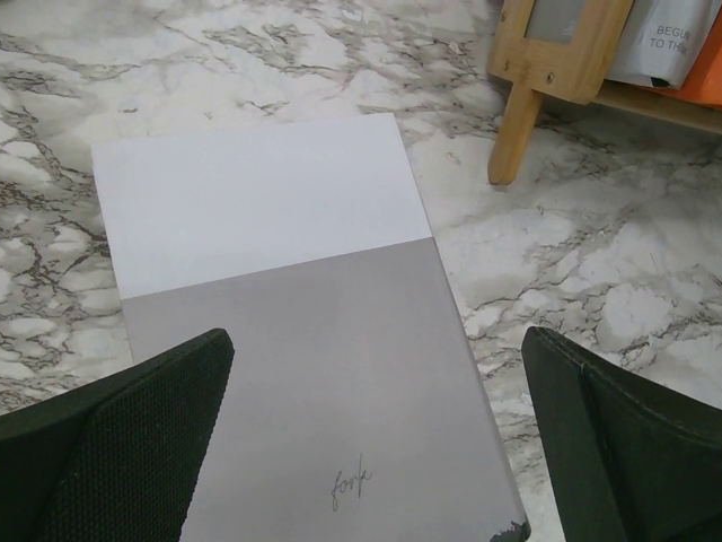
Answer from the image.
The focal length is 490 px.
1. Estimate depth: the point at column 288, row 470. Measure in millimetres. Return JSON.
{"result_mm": 247}
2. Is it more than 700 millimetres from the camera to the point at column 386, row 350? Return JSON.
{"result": false}
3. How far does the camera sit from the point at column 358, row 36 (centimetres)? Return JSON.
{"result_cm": 37.8}
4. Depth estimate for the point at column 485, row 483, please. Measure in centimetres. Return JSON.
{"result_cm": 26.9}
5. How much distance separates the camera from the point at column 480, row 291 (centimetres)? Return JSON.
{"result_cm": 34.0}
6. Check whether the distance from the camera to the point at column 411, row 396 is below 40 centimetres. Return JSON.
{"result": true}
